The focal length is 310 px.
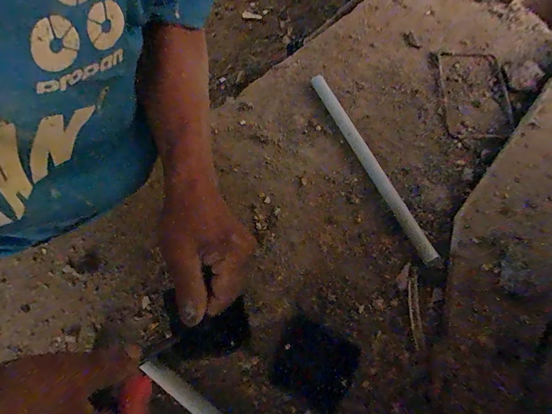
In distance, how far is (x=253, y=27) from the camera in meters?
0.476

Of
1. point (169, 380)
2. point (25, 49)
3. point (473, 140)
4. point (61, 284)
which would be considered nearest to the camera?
point (25, 49)

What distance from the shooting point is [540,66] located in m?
0.450

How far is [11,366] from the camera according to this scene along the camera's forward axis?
31.8 cm

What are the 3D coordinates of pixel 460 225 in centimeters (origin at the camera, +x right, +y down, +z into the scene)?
(22.1, 2.2, 36.5)

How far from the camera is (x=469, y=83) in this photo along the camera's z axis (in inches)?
17.42

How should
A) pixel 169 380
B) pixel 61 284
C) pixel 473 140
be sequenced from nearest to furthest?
pixel 169 380, pixel 61 284, pixel 473 140

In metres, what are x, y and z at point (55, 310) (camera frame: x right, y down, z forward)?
(-0.243, 0.114, 0.337)

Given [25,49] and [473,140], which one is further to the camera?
[473,140]

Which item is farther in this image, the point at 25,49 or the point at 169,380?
the point at 169,380

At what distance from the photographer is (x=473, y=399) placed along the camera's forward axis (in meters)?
0.302

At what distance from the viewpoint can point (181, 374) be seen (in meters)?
0.316

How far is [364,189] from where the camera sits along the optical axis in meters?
0.388

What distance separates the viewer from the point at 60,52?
0.155m

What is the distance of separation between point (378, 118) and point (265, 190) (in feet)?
0.622

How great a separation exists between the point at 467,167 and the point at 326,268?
0.231 m

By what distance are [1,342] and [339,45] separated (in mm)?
558

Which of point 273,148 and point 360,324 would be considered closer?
point 360,324

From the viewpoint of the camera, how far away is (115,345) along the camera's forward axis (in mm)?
327

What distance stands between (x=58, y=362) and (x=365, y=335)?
1.079 ft

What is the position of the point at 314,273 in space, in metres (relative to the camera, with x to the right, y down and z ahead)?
(0.046, 0.078, 0.361)

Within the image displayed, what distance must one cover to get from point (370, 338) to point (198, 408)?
19.2 centimetres

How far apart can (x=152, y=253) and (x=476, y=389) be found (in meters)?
0.372
